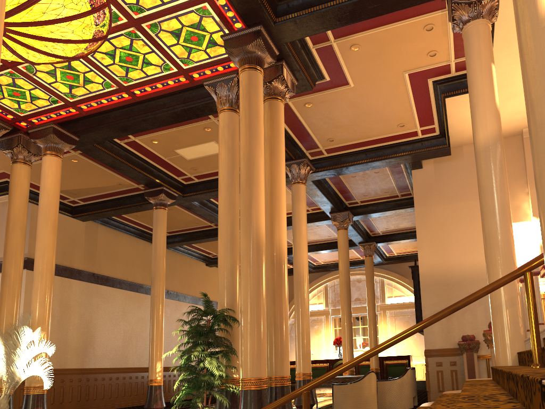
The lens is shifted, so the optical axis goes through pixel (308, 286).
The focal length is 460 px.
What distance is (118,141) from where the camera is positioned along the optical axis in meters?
10.3

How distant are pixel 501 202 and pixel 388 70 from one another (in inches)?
158

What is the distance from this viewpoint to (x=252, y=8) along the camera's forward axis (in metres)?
6.33

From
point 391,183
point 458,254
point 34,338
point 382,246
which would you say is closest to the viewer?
point 34,338

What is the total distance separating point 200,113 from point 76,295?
8108 mm

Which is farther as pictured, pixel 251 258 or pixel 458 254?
pixel 458 254

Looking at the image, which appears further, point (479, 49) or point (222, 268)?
point (222, 268)

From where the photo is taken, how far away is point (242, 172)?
6.51 m

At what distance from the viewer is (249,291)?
6176 millimetres

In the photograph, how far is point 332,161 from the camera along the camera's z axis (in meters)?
11.6

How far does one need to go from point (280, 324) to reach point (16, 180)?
6512 millimetres

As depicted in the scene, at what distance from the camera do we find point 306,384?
151 inches

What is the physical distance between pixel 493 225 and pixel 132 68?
6499 millimetres

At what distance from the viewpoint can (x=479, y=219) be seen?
1113 centimetres

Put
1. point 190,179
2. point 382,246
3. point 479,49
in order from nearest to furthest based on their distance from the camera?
point 479,49
point 190,179
point 382,246

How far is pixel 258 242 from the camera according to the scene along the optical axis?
6320mm

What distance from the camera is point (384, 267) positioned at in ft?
76.0

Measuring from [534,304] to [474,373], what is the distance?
7414 mm

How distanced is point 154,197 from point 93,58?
480 centimetres

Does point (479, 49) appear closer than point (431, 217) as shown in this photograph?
Yes

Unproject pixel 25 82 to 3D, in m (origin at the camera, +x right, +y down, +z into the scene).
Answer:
(-5.04, -3.59, 8.15)

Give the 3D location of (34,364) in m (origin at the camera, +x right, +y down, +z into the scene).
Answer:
(-4.73, 1.34, 8.01)

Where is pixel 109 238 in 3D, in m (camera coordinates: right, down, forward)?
(-6.77, -1.65, 15.68)
